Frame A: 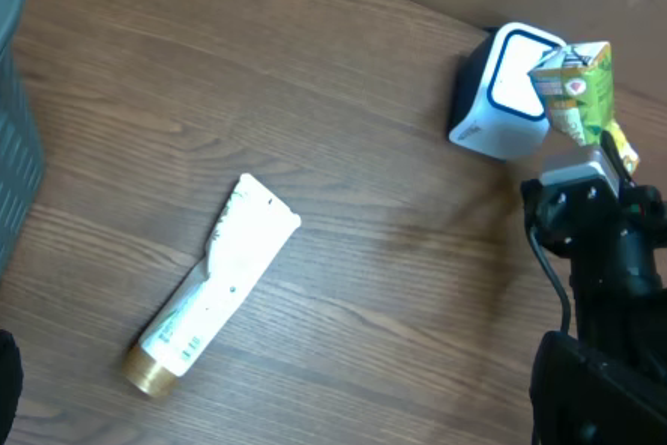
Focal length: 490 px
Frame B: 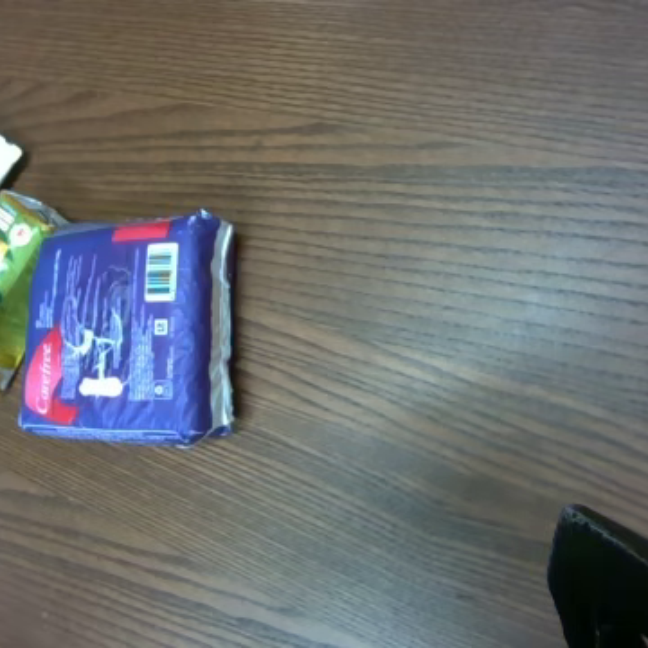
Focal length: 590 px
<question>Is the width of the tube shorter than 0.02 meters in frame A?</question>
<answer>No</answer>
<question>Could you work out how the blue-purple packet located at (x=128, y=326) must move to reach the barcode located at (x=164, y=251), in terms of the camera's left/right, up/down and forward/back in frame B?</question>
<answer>Right: 0.020 meters / up: 0.042 meters / back: 0.001 meters</answer>
